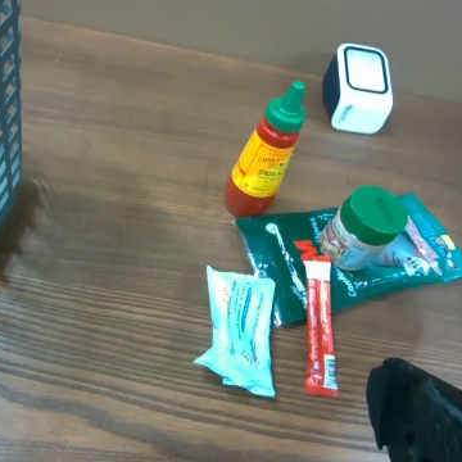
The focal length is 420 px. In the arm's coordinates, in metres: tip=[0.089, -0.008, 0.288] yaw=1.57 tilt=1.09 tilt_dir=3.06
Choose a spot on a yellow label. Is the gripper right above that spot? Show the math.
Yellow label: at (258, 172)
Where the gripper would land: below the picture
Gap right in the picture: about 0.126 m
Gap up in the picture: about 0.301 m
Picture right, in the arm's axes = (cos(yaw), sin(yaw)) = (cos(1.57), sin(1.57)) = (0.001, 1.000)
Picture up, in the arm's axes = (-sin(yaw), cos(yaw)) = (-1.000, 0.001)
Move = gap right * picture right + gap up * picture up = 0.126 * (0.001, 1.000) + 0.301 * (-1.000, 0.001) = (-0.301, 0.126) m
Goal = tip + move = (0.089, -0.008) + (-0.301, 0.126) = (-0.212, 0.118) m
Length of the move = sqrt((-0.301)^2 + 0.126^2) = 0.326 m
Lined up (within 0.02 m)? 0.326 >= 0.02, so no
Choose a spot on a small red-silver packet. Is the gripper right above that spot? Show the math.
Small red-silver packet: at (321, 372)
Where the gripper would land: below the picture
Gap right in the picture: about 0.194 m
Gap up in the picture: about 0.103 m
Picture right, in the arm's axes = (cos(yaw), sin(yaw)) = (cos(1.57), sin(1.57)) = (0.001, 1.000)
Picture up, in the arm's axes = (-sin(yaw), cos(yaw)) = (-1.000, 0.001)
Move = gap right * picture right + gap up * picture up = 0.194 * (0.001, 1.000) + 0.103 * (-1.000, 0.001) = (-0.103, 0.194) m
Goal = tip + move = (0.089, -0.008) + (-0.103, 0.194) = (-0.014, 0.186) m
Length of the move = sqrt((-0.103)^2 + 0.194^2) = 0.220 m
Lined up (within 0.02 m)? 0.220 >= 0.02, so no
